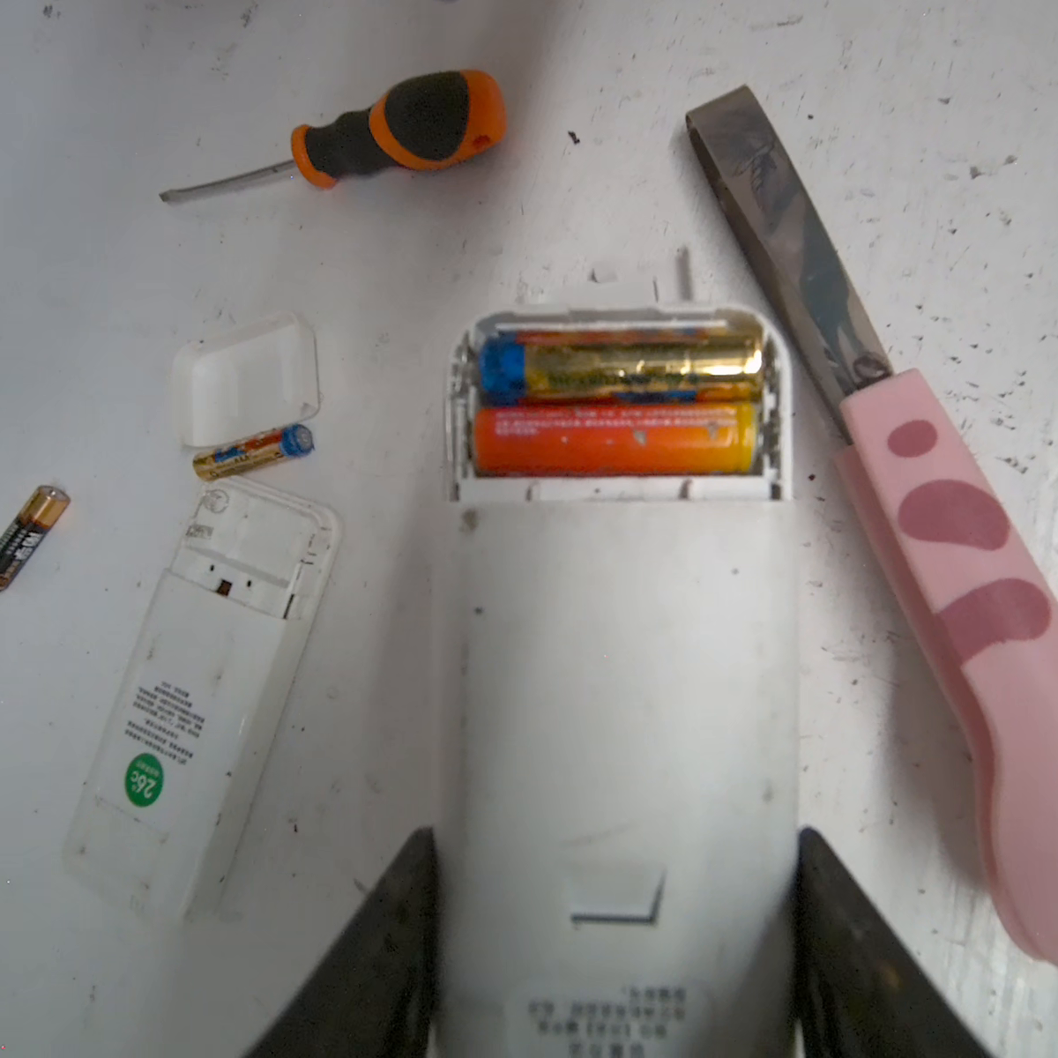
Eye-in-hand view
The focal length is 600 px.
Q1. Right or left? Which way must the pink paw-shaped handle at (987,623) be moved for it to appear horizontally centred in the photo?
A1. left

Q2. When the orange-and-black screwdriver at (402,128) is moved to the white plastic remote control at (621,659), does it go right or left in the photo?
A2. right

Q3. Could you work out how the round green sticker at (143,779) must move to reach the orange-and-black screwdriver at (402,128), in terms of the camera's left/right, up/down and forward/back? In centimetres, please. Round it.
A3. 8 to the right, 20 up, 2 forward

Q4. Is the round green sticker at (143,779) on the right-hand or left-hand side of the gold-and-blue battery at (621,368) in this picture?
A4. left

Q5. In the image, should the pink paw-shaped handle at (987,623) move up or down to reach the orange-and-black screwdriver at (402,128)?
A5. up

